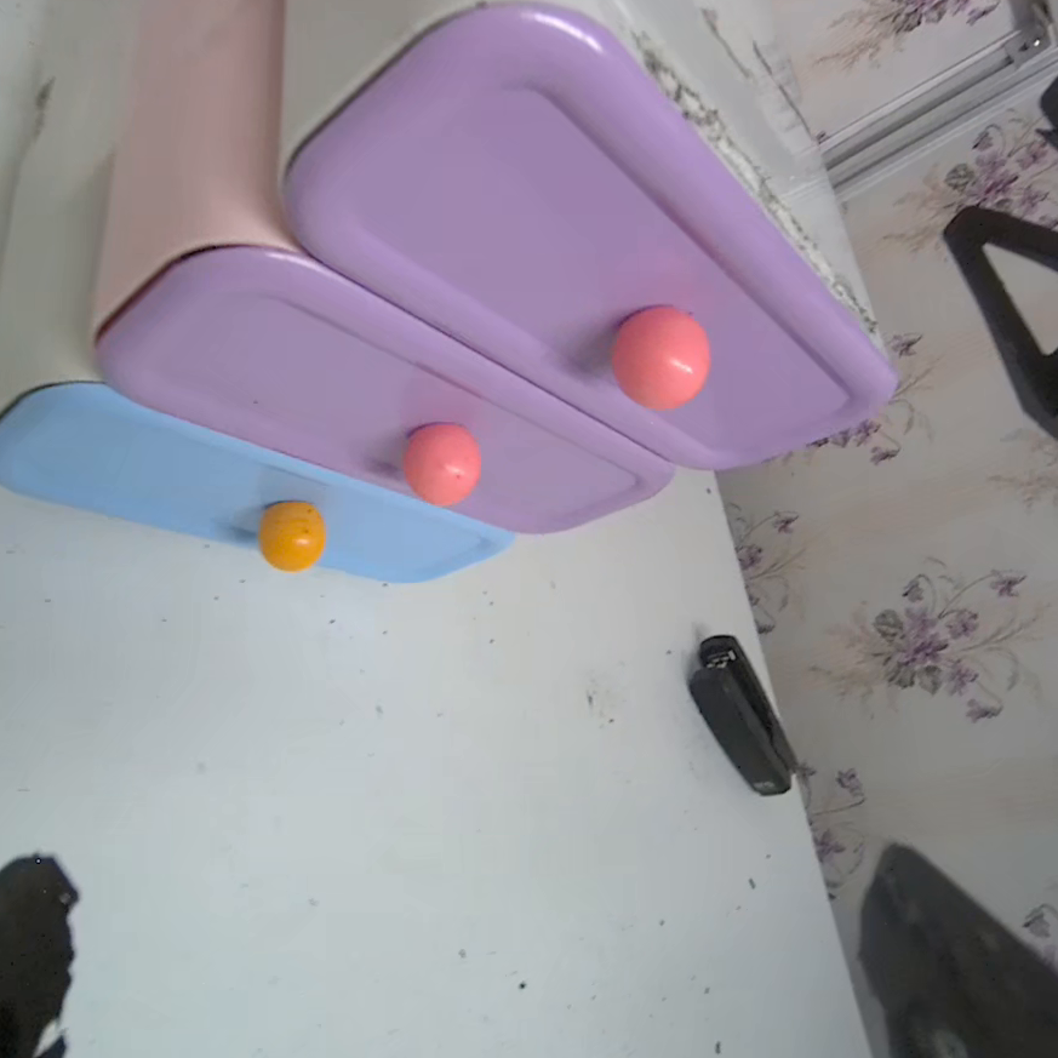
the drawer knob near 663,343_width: 2.3 centimeters
